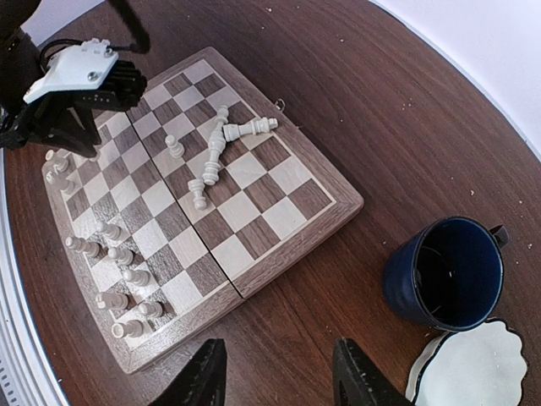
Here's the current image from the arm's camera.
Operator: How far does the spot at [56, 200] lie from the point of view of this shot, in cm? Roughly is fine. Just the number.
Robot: 28
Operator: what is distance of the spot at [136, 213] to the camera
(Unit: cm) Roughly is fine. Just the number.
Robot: 27
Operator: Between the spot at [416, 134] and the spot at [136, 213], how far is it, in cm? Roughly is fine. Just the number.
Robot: 33
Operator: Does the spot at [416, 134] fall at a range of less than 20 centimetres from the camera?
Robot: No
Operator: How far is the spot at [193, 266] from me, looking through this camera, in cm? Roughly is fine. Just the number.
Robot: 25
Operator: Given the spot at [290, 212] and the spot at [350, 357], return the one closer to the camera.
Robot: spot at [350, 357]
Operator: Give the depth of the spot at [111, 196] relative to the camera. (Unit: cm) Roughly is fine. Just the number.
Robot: 27
